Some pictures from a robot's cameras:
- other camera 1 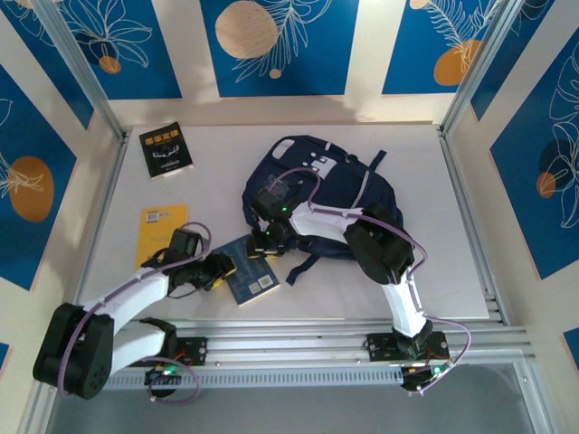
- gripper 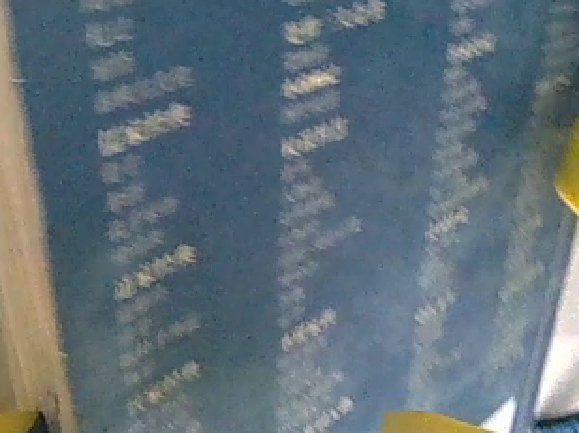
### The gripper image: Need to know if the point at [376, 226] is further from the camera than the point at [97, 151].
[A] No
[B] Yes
[B] Yes

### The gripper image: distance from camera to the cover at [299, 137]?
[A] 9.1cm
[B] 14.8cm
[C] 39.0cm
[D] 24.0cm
[A] 9.1cm

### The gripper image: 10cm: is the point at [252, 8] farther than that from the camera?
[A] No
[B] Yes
[A] No

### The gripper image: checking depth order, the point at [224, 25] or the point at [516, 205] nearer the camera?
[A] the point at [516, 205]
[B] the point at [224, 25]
[B] the point at [224, 25]

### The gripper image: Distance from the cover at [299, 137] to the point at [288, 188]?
0.7cm

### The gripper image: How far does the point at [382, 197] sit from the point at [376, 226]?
0.5cm

